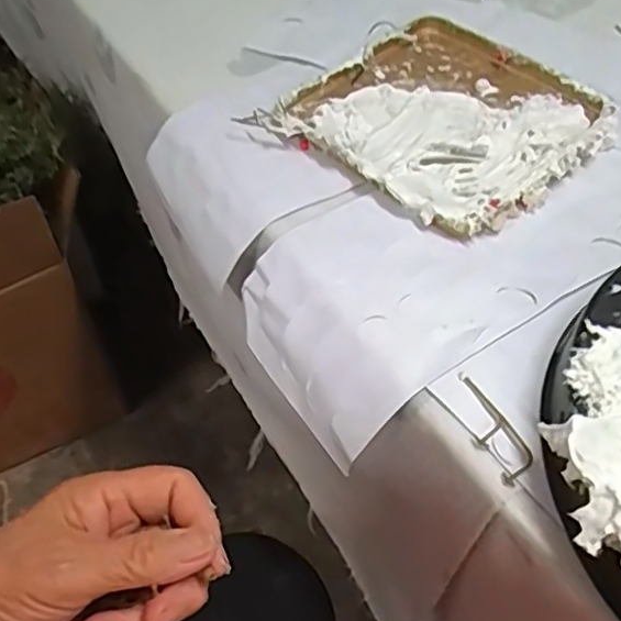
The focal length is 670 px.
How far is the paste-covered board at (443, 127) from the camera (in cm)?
50.5
